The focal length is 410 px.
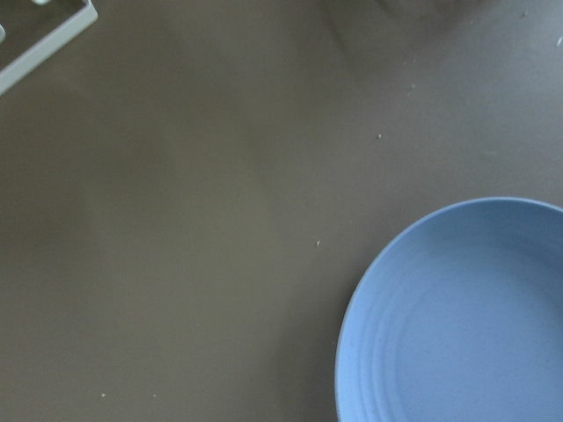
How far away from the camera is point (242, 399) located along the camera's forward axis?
24.2 centimetres

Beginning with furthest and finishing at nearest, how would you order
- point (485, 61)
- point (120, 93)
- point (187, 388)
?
point (485, 61) > point (120, 93) > point (187, 388)

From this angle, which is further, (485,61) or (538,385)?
(485,61)

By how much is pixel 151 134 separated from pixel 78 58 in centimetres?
7.2

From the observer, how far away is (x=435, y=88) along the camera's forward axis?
0.290 metres

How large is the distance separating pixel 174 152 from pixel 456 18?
228 millimetres

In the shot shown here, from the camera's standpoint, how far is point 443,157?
28.2 centimetres

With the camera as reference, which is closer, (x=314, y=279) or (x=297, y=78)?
(x=314, y=279)

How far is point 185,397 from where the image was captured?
0.240 metres

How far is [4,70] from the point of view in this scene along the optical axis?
0.261m

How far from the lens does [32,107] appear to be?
26.1cm

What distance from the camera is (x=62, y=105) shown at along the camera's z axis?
0.864 feet

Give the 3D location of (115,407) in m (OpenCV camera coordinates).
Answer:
(-0.096, 0.112, 0.235)

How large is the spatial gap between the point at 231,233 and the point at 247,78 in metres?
0.107

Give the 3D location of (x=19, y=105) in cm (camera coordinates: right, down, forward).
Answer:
(-16.8, -6.9, 26.1)

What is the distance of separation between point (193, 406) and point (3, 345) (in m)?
0.115

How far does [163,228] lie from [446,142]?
199 millimetres

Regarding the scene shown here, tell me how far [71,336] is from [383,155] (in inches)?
8.89

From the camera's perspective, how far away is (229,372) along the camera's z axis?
244 mm

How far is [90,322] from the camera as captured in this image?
0.793 feet

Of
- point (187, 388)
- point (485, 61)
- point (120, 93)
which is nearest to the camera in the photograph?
point (187, 388)

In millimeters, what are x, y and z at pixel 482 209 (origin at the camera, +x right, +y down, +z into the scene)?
(127, -2, 258)

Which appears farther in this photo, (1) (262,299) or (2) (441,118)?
(2) (441,118)
